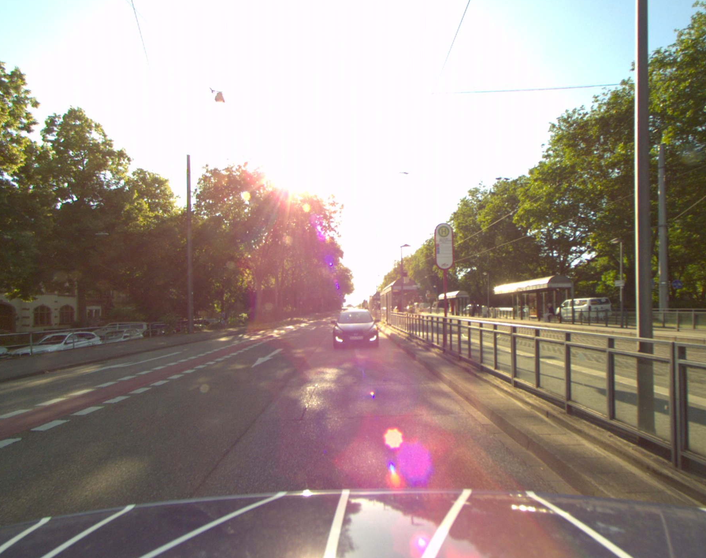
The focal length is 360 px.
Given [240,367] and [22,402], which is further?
[240,367]

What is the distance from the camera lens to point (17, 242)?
57.3 ft

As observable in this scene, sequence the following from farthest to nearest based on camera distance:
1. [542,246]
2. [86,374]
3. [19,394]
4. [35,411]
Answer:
[542,246], [86,374], [19,394], [35,411]

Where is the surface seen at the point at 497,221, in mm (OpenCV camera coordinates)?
(18459, -7090, 46753)

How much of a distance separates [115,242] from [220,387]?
78.7 feet

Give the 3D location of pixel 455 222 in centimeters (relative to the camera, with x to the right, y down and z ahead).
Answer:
(1874, -1003, 6681)

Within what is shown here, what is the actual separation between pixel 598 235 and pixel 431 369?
27771mm

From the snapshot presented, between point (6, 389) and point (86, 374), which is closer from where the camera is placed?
point (6, 389)

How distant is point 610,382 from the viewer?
10.8 feet

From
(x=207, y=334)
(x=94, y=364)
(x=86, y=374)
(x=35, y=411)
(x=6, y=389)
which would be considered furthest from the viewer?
(x=207, y=334)

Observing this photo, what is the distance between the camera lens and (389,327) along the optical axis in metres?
23.2

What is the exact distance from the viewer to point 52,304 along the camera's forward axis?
39791 mm

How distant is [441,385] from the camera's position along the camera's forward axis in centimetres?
704

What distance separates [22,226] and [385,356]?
20.0 metres

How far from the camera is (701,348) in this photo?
11.7 m

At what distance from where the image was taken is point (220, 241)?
33169 millimetres

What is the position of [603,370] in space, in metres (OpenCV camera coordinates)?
(2.46, 0.90, 3.49)

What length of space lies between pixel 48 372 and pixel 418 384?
10.6 metres

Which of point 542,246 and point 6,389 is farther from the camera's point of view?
point 542,246

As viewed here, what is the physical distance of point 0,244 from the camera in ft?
55.9

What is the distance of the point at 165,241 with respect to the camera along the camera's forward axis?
111ft

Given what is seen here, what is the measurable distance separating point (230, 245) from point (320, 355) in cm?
2989

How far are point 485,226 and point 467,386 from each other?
4411 centimetres
